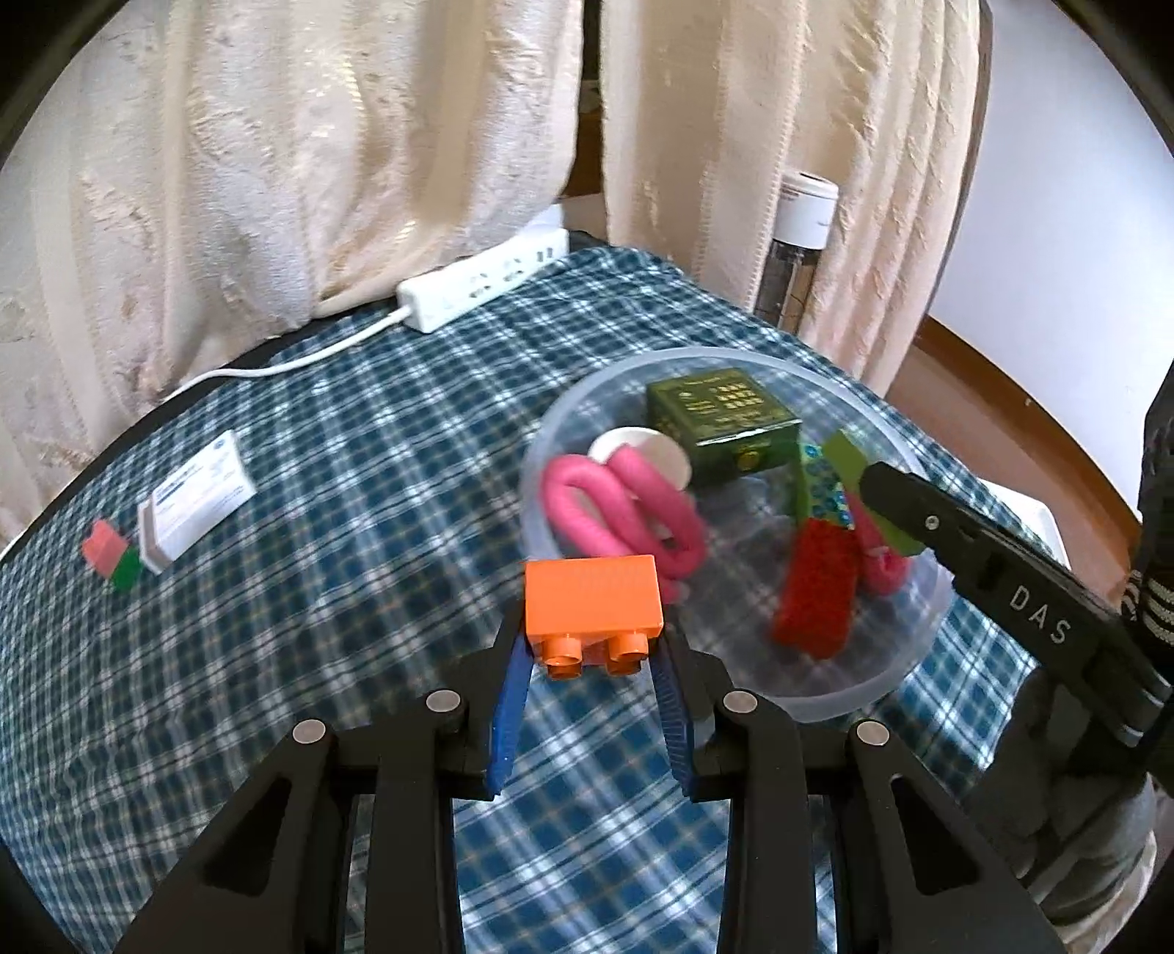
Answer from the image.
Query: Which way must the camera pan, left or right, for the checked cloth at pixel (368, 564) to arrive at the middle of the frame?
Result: left
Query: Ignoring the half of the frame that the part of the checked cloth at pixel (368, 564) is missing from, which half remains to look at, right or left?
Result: left
